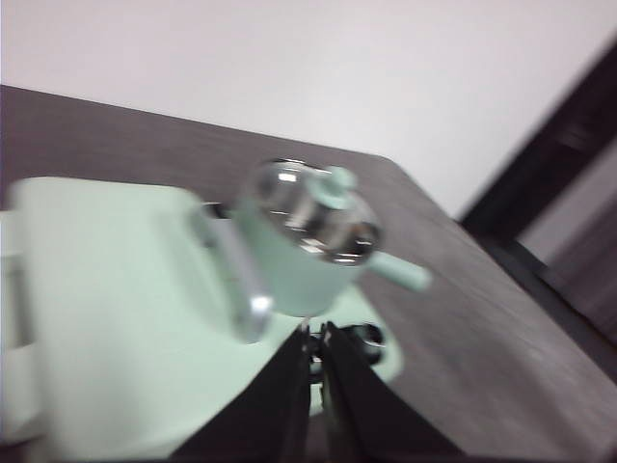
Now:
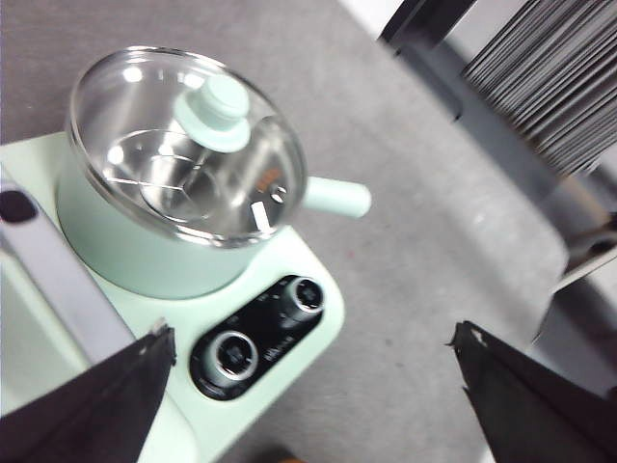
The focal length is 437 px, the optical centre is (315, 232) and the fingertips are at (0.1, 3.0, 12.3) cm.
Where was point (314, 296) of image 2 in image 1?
[377, 336]
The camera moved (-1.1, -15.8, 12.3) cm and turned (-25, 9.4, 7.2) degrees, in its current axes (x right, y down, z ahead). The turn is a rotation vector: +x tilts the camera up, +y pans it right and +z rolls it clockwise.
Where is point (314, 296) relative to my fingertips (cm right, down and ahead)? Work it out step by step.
Same point in image 1: (377, 336)
Lens distortion: small
Without the rotation = (377, 336) rotated by (25, -9.4, -7.2) degrees = (304, 138)
Disparity in y = 138 - 296 = -158 px
Pixels from centre = 138 - 232 = -94 px
Depth = (focal length * move down - pixels from centre * move ahead) / disparity = (437 * (-15.8) - (-94) * 12.3) / (-158) = (-6904.6 - (-1156.2)) / (-158) = -5748.4 / (-158) = 36.4 cm
Right of the camera = (x - centre x) * depth / focal length = (314 - 315) * 36.4 / 437 = -0.1 cm
Down from the camera = (y - centre y) * depth / focal length = (296 - 232) * 36.4 / 437 = 5.3 cm
Offset = (right, down, depth) - fingertips = (-0.1, 5.3, 36.4) - (0.1, 3.0, 12.3) = (-0.2, 2.3, 24.1) cm
Between the fingers? no
